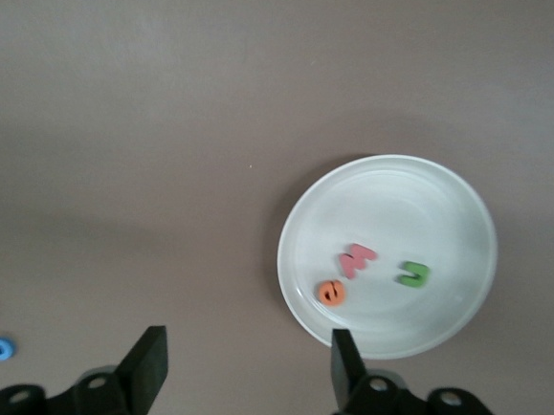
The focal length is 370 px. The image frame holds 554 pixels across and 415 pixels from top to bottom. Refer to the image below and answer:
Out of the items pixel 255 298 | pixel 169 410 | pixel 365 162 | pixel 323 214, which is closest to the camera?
pixel 365 162

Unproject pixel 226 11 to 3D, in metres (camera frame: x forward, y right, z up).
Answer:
(0.322, -0.044, 0.171)

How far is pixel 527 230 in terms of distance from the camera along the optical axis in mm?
354

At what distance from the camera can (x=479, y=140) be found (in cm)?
33.8

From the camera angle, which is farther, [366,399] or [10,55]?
[10,55]

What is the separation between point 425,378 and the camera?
0.392 m

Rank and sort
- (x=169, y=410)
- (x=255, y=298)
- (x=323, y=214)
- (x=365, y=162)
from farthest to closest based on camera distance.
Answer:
(x=169, y=410), (x=255, y=298), (x=323, y=214), (x=365, y=162)

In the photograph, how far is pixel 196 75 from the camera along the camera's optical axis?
0.334 m

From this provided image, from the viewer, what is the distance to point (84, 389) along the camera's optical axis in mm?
107

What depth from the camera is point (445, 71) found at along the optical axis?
326 mm

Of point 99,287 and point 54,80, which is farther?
point 99,287

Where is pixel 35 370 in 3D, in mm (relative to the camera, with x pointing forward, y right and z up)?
(408, -270, -182)

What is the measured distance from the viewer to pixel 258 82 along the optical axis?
33.3 cm

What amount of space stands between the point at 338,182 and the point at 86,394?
26.9 centimetres

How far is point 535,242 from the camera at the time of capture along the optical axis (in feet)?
1.170

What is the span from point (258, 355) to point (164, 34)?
329 mm

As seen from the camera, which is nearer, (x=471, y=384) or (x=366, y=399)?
(x=366, y=399)

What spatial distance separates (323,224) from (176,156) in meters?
0.154

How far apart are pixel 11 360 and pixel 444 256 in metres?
0.476

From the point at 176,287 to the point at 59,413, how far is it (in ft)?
0.917

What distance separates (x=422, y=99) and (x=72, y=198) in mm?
345

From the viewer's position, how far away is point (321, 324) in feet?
1.210

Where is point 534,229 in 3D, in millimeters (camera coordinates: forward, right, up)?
(354, 248, -21)
